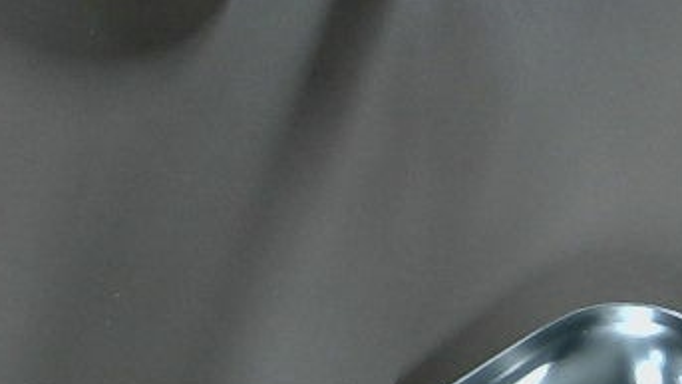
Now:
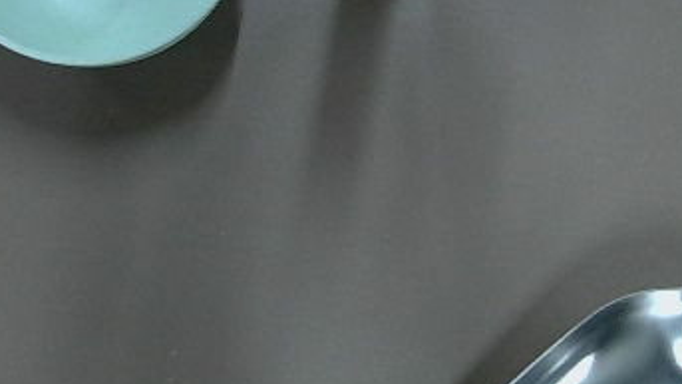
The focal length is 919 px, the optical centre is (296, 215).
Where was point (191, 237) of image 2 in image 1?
[154, 177]
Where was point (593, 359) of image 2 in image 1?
[549, 369]
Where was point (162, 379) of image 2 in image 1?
[99, 320]
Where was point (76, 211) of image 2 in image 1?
[38, 131]
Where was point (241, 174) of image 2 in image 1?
[217, 120]
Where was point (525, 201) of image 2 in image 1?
[507, 196]
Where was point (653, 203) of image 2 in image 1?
[638, 219]
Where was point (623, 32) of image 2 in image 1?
[636, 38]
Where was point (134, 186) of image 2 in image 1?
[103, 114]
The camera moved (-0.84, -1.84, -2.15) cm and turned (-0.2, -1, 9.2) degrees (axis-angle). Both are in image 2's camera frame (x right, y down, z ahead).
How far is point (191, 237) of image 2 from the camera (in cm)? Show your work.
Same point in image 1: (154, 177)
Lens distortion: small
Without the rotation = (154, 177) rotated by (0.2, 1, -9.2) degrees = (166, 196)
Disparity in y = 196 - 237 = -41 px
Pixels from centre = 196 - 215 = -19 px
Depth = (focal length · move down - pixels from centre · move ahead) / disparity = (919 · (-1.84) - (-19) · (-2.15)) / (-41) = (-1690.96 - 40.85) / (-41) = -1731.81 / (-41) = 42.2 cm
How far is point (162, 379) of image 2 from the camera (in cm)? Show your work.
Same point in image 1: (99, 320)
Lens distortion: small
Without the rotation = (99, 320) rotated by (0.2, 1, -9.2) degrees = (135, 345)
Disparity in y = 345 - 379 = -34 px
Pixels from centre = 345 - 215 = 130 px
Depth = (focal length · move down - pixels from centre · move ahead) / disparity = (919 · (-1.84) - 130 · (-2.15)) / (-34) = (-1690.96 - (-279.5)) / (-34) = -1411.46 / (-34) = 41.5 cm
